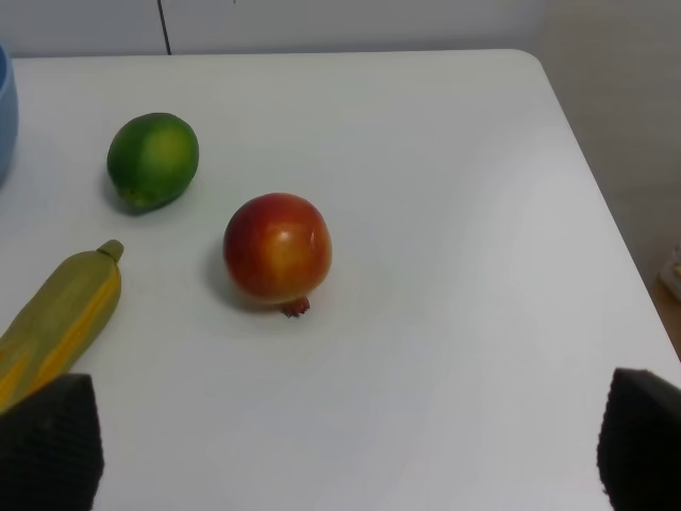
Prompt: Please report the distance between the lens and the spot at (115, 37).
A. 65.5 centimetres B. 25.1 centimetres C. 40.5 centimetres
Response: A. 65.5 centimetres

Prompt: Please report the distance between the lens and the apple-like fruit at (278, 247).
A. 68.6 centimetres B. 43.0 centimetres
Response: B. 43.0 centimetres

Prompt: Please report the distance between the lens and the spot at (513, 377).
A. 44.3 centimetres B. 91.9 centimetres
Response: A. 44.3 centimetres

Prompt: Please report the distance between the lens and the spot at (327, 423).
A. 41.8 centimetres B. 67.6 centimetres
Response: A. 41.8 centimetres

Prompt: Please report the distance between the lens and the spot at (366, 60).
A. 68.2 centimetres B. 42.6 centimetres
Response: A. 68.2 centimetres

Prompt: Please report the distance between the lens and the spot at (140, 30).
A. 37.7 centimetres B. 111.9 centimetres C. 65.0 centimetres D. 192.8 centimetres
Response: C. 65.0 centimetres

